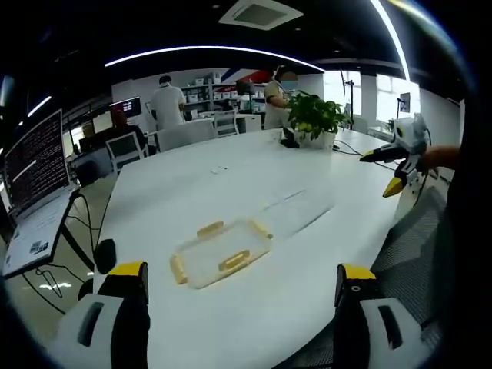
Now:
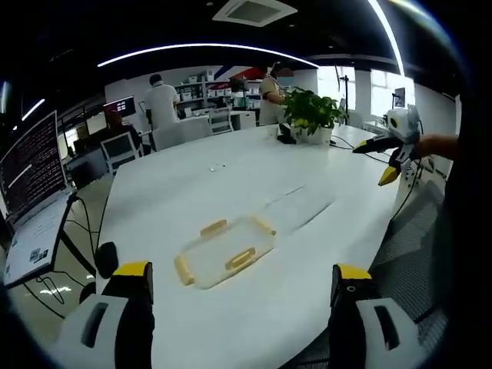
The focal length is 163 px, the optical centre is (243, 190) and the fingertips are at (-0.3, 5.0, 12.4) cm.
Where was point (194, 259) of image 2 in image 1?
[190, 259]
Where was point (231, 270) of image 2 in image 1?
[224, 271]
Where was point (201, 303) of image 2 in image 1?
[195, 302]
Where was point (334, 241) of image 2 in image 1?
[334, 246]
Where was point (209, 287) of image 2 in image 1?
[202, 287]
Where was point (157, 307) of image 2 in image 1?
[152, 306]
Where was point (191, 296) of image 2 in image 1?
[185, 295]
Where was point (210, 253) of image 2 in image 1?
[205, 253]
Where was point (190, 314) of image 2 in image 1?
[182, 312]
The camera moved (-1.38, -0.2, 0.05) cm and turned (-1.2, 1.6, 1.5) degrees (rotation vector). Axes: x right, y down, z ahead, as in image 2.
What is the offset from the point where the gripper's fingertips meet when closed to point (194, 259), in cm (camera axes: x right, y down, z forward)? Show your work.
In image 1: (190, 259)
Lens distortion: small
Without the rotation = (190, 259) rotated by (1.2, -1.6, -1.5) degrees = (187, 257)
Shift in x = 187 − 194 = -7 px, too small to triangulate
Depth by eye ≈ 27.8 cm
Right of the camera ≈ -9.1 cm
Down from the camera ≈ 13.0 cm
Offset = (right, down, depth) − fingertips = (-9.1, 13.0, 27.8) − (-0.3, 5.0, 12.4) = (-8.8, 8.0, 15.4) cm
Between the fingers? no
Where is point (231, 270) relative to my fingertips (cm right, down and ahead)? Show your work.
In image 1: (224, 271)
Lens distortion: small
Without the rotation = (224, 271) rotated by (1.2, -1.6, -1.5) degrees = (222, 268)
Shift in x = 222 − 231 = -9 px, too small to triangulate
Depth by eye ≈ 24.3 cm
Right of the camera ≈ -2.0 cm
Down from the camera ≈ 13.0 cm
Offset = (right, down, depth) − fingertips = (-2.0, 13.0, 24.3) − (-0.3, 5.0, 12.4) = (-1.7, 8.0, 11.9) cm
Between the fingers? no
